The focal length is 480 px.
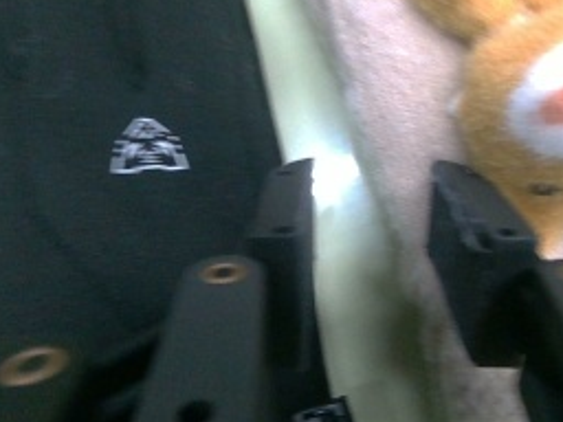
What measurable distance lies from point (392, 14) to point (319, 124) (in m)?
0.04

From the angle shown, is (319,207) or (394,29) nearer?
(394,29)

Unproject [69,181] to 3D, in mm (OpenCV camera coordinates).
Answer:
(-45, -6, 109)

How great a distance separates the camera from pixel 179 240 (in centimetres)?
10.8

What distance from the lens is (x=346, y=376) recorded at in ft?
0.42

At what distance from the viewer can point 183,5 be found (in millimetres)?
115

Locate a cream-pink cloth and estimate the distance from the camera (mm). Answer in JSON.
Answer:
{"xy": [394, 170], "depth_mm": 110}

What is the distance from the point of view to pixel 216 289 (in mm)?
71

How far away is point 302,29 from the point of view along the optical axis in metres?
0.14

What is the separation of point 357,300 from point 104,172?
0.07 metres

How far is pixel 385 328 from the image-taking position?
0.417ft

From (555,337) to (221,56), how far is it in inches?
3.63

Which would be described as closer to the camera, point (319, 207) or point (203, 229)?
point (203, 229)

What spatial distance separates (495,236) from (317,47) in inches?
3.49

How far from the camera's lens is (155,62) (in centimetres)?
11.3

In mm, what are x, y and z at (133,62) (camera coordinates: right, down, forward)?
(-33, -33, 113)

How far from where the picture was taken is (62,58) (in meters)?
0.11
